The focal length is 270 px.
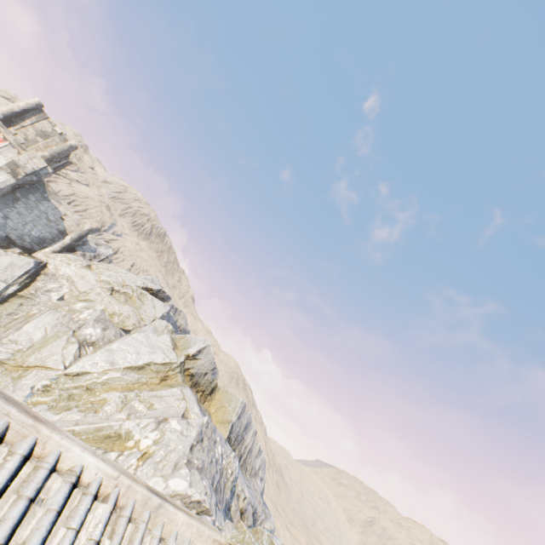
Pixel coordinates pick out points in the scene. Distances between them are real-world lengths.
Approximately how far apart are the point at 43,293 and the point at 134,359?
491 inches

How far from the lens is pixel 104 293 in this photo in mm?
27078

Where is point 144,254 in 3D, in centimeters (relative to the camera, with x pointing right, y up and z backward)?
(-3698, 528, -7862)

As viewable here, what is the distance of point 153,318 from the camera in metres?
29.1

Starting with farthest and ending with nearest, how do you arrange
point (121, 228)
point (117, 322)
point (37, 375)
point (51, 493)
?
point (121, 228), point (117, 322), point (37, 375), point (51, 493)

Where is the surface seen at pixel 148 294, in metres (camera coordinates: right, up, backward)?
(-14.71, -2.58, -32.34)

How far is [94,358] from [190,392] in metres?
7.26

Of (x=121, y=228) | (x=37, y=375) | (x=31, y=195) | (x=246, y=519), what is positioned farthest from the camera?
(x=121, y=228)

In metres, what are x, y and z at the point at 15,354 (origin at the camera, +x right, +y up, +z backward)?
(-17.78, -5.69, -18.88)

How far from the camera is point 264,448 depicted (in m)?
66.1

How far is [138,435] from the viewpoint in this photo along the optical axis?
13086 millimetres

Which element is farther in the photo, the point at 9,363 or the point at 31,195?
the point at 31,195

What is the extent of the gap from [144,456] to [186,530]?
12.8 metres

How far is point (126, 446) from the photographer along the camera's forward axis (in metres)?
12.9

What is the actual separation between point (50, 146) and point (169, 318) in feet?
77.2

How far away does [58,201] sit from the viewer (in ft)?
95.1

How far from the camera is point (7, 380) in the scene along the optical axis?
1728cm

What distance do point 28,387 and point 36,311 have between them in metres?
9.48

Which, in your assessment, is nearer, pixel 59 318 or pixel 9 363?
pixel 9 363

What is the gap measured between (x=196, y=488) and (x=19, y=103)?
129 ft

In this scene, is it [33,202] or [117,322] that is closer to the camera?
[117,322]

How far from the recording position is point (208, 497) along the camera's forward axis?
12.4 metres

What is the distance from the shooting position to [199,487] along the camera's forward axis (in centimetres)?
1212
